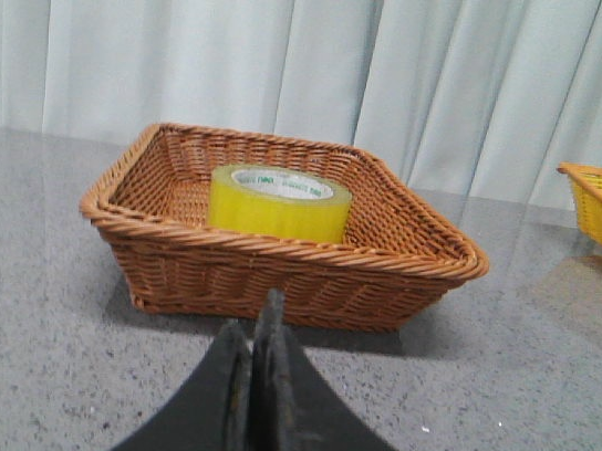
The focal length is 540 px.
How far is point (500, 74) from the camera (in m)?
0.77
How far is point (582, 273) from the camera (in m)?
0.54
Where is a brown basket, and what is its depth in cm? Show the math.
Location: (270, 278)
Edges: (81, 211), (476, 244)
Apparent span = sqrt((476 - 81)^2 + (244 - 211)^2) = 396 px
Physical span ≈ 24.1 cm
Distance from the camera = focal length * physical span / apparent span = 540 * 24.1 / 396 = 32.9 cm
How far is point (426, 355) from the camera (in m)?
0.34
